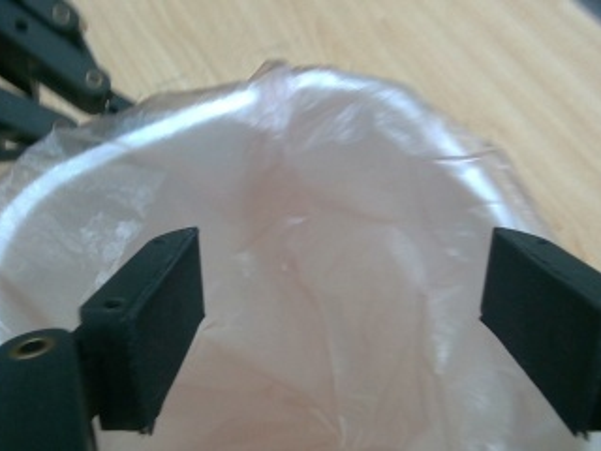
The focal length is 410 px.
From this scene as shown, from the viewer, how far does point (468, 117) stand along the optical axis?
315 millimetres

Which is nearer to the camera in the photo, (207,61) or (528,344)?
(528,344)

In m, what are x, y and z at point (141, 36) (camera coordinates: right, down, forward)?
(-0.130, -0.155, 0.336)

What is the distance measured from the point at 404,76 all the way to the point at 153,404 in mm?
321

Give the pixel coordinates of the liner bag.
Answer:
(307, 188)

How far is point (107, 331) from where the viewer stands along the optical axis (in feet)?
0.202

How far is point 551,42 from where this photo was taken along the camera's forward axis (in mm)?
354

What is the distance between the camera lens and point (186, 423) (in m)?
0.216

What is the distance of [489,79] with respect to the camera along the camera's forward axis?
0.332 metres

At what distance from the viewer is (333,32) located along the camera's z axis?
346mm

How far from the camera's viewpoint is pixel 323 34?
0.345 m

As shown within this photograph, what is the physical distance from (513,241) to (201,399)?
0.186m

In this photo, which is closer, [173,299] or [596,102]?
[173,299]

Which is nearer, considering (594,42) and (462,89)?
(462,89)

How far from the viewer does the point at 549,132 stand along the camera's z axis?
313 millimetres

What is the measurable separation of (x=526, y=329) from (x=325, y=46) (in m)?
0.309

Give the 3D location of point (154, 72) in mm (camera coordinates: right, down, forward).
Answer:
(-114, -120, 321)

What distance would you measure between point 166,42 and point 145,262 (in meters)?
0.310
